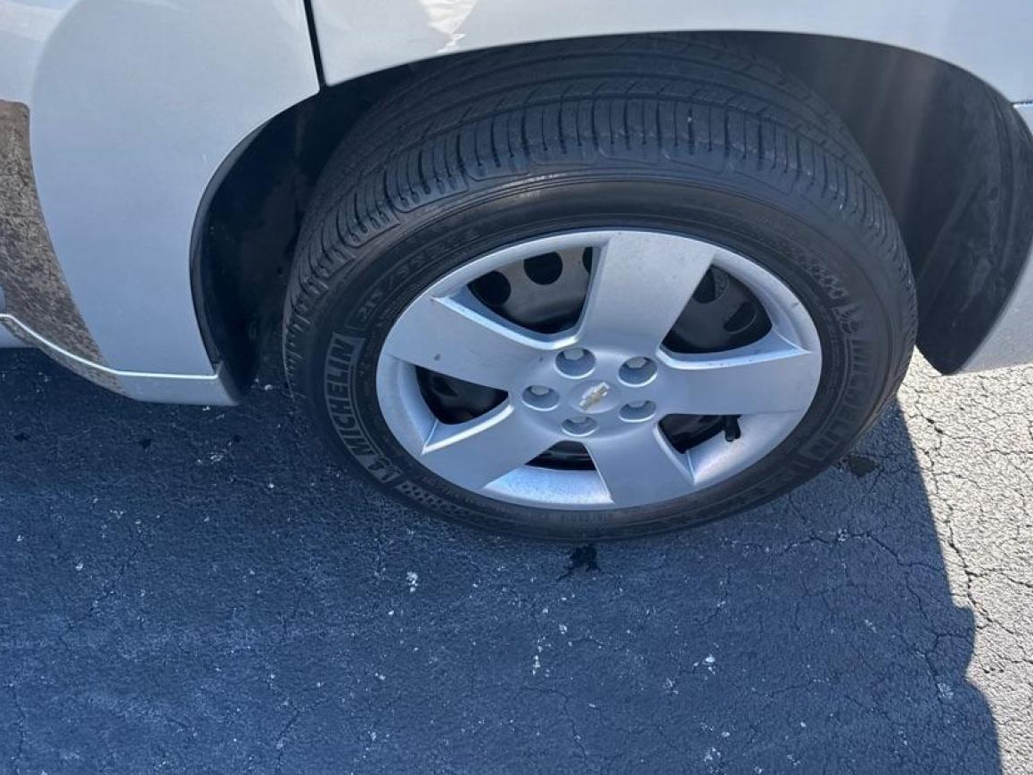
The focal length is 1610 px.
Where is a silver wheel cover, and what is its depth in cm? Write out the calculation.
Location: (600, 375)
Endpoints: (381, 395), (819, 360)
Size in pixels = √((819 - 381)² + (395 - 360)²) = 439 px
Physical size ≈ 44.0 cm
Depth = focal length × physical size / size in pixels = 1610 × 44.0 / 439 = 161.4 cm
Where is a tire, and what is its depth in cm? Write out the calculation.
Location: (592, 179)
Endpoints: (299, 251), (895, 226)
Size in pixels = √((895 - 299)² + (251 - 226)²) = 597 px
Physical size ≈ 54.1 cm
Depth = focal length × physical size / size in pixels = 1610 × 54.1 / 597 = 145.9 cm
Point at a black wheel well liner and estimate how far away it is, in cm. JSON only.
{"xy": [866, 85], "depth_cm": 157.8}
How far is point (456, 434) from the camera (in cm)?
167.0
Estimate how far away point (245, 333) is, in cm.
172.8
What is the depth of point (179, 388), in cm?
166.7
